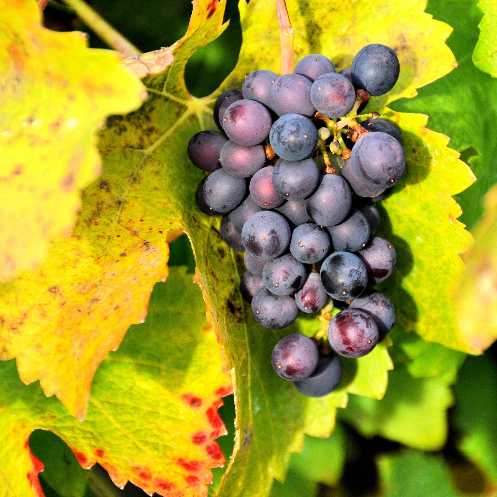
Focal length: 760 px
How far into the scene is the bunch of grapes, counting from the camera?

0.255 m

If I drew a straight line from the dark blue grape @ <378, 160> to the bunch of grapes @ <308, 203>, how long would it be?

0.030 m

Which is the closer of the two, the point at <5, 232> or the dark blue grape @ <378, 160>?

the point at <5, 232>

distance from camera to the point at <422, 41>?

0.269 m

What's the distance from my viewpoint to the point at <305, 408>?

0.301 m

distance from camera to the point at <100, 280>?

0.268 m

